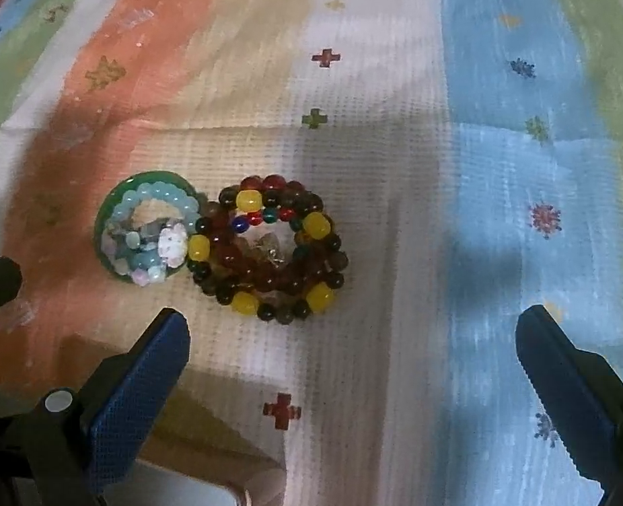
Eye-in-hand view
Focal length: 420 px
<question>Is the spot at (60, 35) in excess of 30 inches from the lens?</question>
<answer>No</answer>
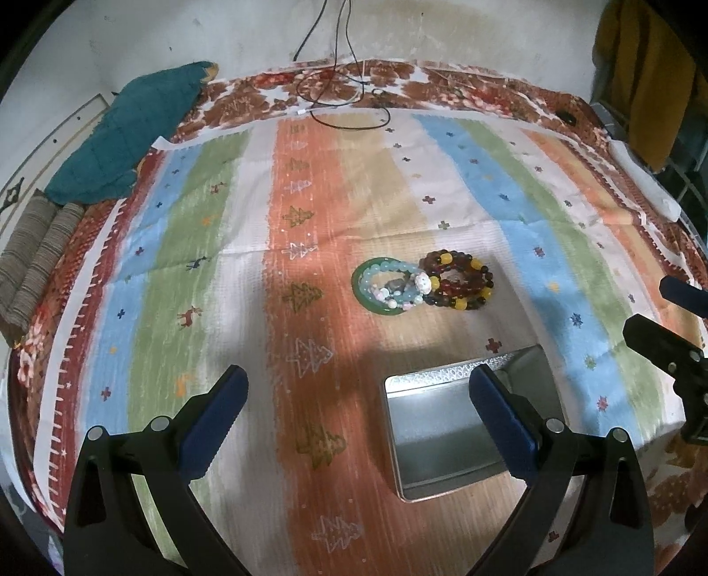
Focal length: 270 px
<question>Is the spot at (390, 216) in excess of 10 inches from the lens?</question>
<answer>Yes</answer>
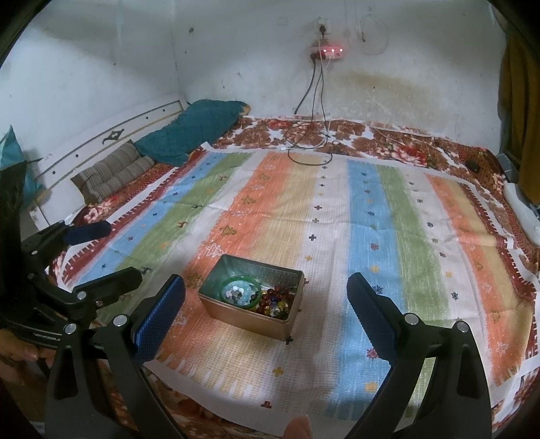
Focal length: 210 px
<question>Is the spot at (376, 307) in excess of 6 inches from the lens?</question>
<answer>No</answer>
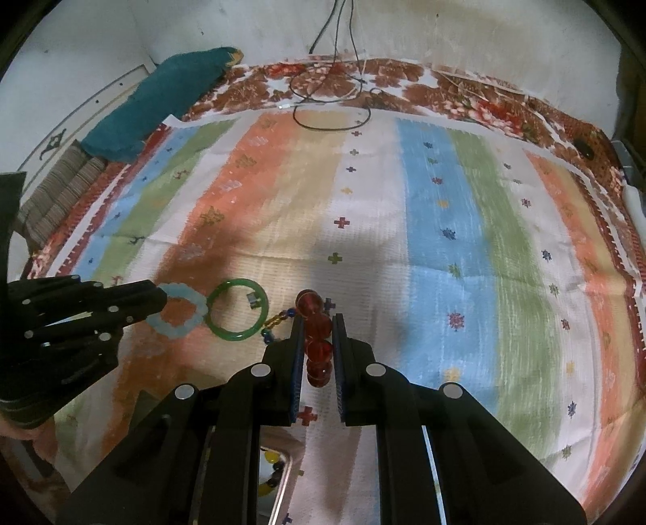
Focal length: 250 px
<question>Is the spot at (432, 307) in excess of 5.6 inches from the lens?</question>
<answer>Yes</answer>
